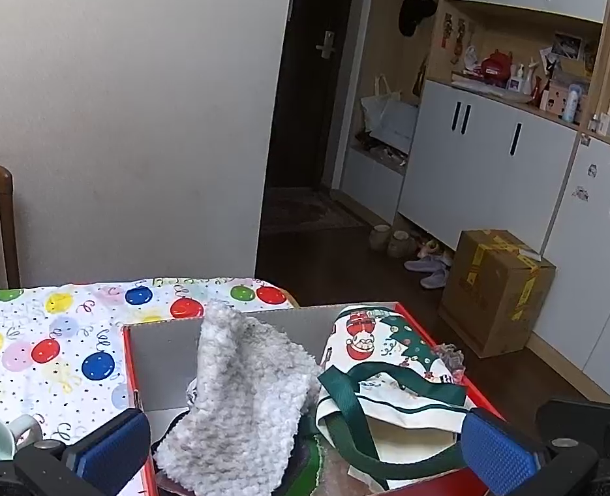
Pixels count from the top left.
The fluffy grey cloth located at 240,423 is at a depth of 12.5 inches.
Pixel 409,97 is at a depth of 113.6 inches.
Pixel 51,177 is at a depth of 45.6 inches.
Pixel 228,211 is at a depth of 57.0 inches.
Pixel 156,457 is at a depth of 11.9 inches.
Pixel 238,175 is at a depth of 55.7 inches.
